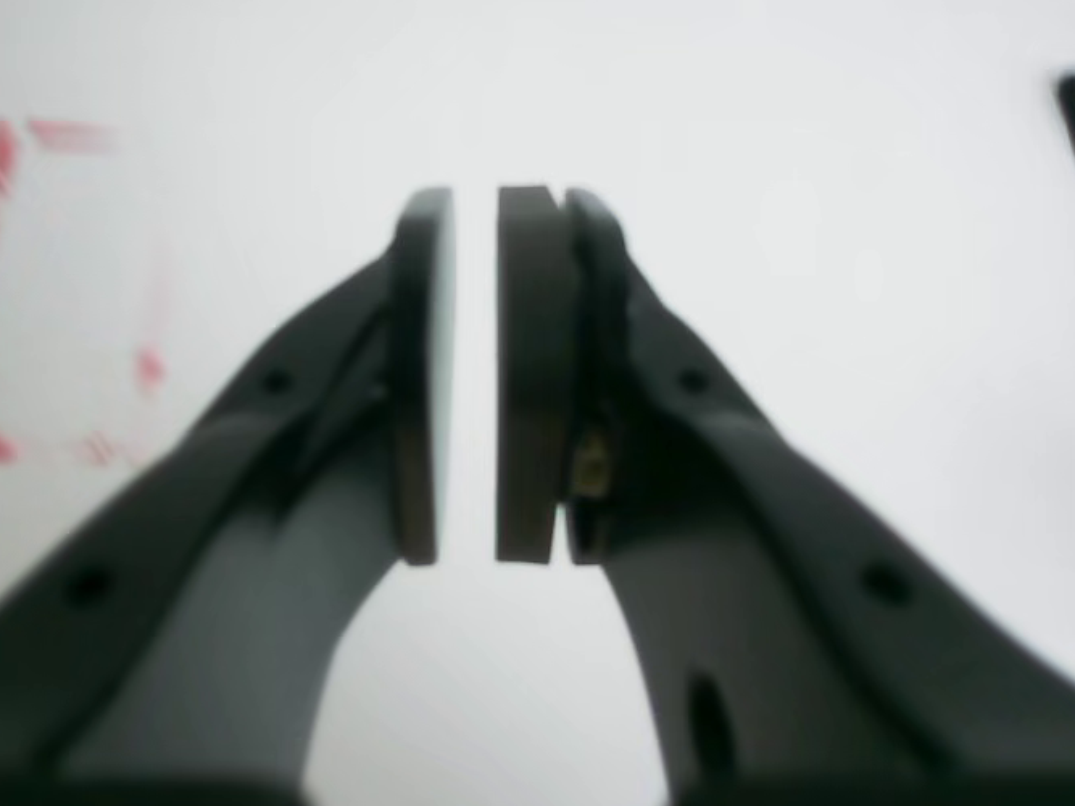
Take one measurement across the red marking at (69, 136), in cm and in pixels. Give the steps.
Real size ≈ 3.7 cm
Edges: (32, 133), (114, 140)
Size in the image = sqrt((114 - 32)^2 + (140 - 133)^2) = 82 px
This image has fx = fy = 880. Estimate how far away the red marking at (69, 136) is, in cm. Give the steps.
Depth = focal length * real size / size in the image = 880 * 3.7 / 82 = 39.7 cm
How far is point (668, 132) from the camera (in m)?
0.43
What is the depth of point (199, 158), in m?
0.40
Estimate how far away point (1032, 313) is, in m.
0.41
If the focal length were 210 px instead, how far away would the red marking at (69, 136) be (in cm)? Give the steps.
Depth = focal length * real size / size in the image = 210 * 3.7 / 82 = 9.5 cm
